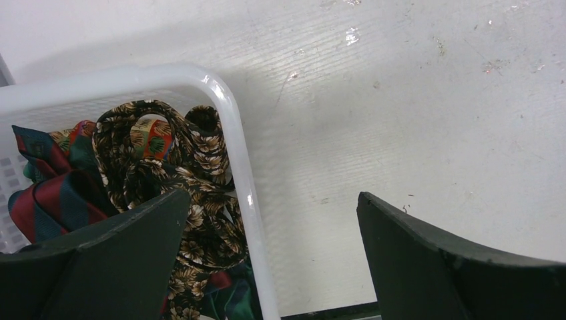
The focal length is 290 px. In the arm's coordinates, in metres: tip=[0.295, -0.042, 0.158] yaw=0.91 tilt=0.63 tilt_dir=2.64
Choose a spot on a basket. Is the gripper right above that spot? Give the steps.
Basket: pixel (46, 106)
Where the gripper would land: (295, 141)
Offset right in the image ≈ -0.172 m
Offset up in the image ≈ 0.042 m
Image right, in the arm's axes = (cos(yaw), sin(yaw)) = (cos(0.91), sin(0.91)) = (0.614, 0.790)
Image up, in the arm's axes = (-sin(yaw), cos(yaw)) = (-0.790, 0.614)
Move = offset right * image right + offset up * image up = -0.172 * (0.614, 0.790) + 0.042 * (-0.790, 0.614) = (-0.139, -0.110) m
Goal = tip + move = (0.295, -0.042) + (-0.139, -0.110) = (0.156, -0.152) m
Length of the move = sqrt((-0.139)^2 + (-0.110)^2) = 0.177 m
Lined up (within 0.02 m)? 0.177 >= 0.02, so no
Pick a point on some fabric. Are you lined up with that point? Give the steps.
Fabric: pixel (191, 168)
Where the gripper would land: (295, 141)
Offset right in the image ≈ -0.084 m
Offset up in the image ≈ -0.013 m
Image right, in the arm's axes = (cos(yaw), sin(yaw)) = (cos(0.91), sin(0.91)) = (0.614, 0.790)
Image up, in the arm's axes = (-sin(yaw), cos(yaw)) = (-0.790, 0.614)
Move = offset right * image right + offset up * image up = -0.084 * (0.614, 0.790) + (-0.013) * (-0.790, 0.614) = (-0.041, -0.074) m
Goal = tip + move = (0.295, -0.042) + (-0.041, -0.074) = (0.254, -0.116) m
Length of the move = sqrt((-0.041)^2 + (-0.074)^2) = 0.085 m
Lined up (within 0.02 m)? 0.085 >= 0.02, so no
